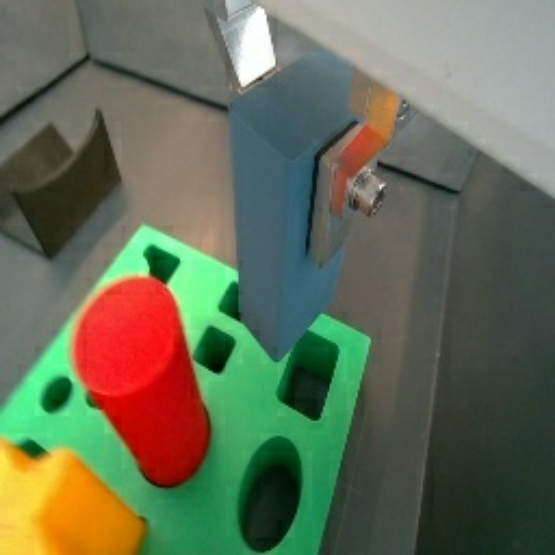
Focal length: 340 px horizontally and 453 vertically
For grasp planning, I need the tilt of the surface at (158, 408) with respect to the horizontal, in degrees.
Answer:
Approx. 89 degrees
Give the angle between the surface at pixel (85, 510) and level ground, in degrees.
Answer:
Approx. 89 degrees
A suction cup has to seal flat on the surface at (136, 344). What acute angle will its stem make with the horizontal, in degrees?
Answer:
Approx. 90 degrees
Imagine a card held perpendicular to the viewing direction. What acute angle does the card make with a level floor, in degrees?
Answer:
Approx. 40 degrees
